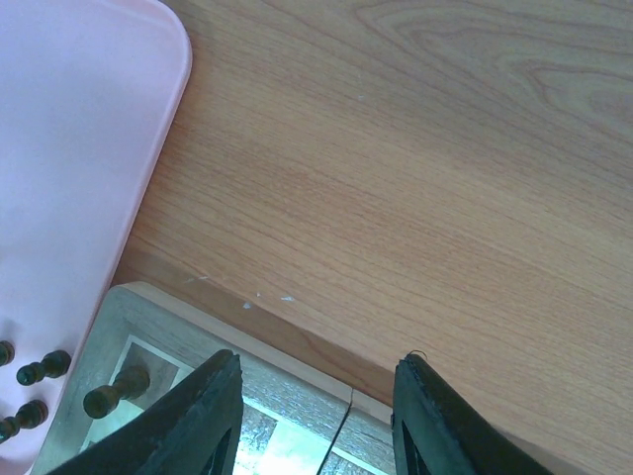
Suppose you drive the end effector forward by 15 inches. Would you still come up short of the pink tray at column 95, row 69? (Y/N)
N
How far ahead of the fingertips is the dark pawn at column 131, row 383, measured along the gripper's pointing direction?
7.2 centimetres from the fingertips.
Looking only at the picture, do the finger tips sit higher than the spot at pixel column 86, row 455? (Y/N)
Y.
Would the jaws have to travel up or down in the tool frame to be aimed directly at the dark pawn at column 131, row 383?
It's down in the gripper's frame.
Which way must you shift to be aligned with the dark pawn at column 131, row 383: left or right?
Confirmed: left.
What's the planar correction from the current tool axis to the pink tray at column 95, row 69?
It's 13.9 centimetres left and 6.2 centimetres up.
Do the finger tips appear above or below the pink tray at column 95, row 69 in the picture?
The finger tips appear below the pink tray at column 95, row 69 in the picture.
